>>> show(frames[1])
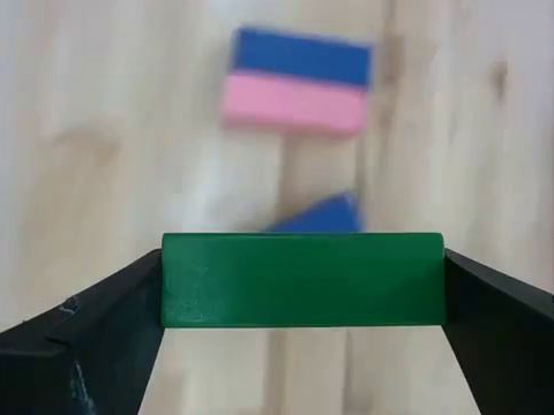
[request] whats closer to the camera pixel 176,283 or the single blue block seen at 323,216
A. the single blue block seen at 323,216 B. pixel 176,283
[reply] B
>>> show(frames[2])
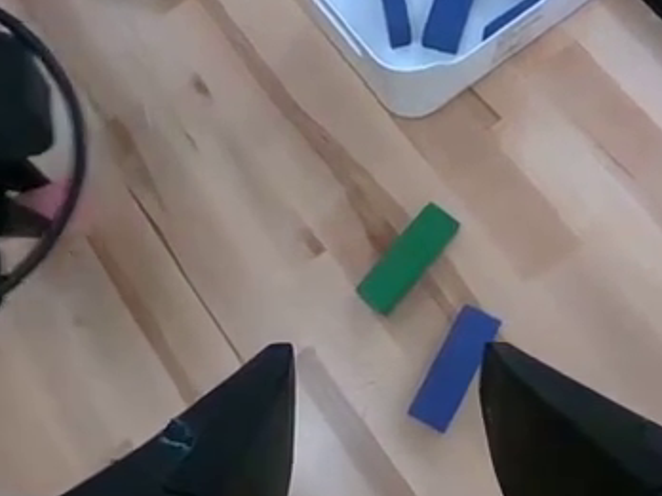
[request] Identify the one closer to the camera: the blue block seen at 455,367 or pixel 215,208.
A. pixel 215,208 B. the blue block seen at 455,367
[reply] B
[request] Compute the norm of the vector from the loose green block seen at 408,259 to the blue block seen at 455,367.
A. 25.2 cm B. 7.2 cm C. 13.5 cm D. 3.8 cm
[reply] B
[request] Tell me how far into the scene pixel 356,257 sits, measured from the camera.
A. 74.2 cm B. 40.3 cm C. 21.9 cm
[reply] B
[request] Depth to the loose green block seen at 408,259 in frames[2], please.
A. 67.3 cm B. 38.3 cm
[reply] B
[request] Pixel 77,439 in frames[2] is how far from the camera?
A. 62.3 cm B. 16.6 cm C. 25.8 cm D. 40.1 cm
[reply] D
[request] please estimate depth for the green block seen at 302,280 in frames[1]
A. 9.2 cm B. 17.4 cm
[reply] A
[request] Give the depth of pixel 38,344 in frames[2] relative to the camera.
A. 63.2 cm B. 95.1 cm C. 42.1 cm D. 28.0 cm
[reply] C
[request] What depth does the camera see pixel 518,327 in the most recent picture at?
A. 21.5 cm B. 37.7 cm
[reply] B
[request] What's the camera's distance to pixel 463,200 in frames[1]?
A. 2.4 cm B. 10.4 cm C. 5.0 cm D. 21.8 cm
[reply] D
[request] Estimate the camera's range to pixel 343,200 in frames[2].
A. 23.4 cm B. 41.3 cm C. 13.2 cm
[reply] B
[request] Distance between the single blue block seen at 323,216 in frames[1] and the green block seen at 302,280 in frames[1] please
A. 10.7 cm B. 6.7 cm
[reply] A
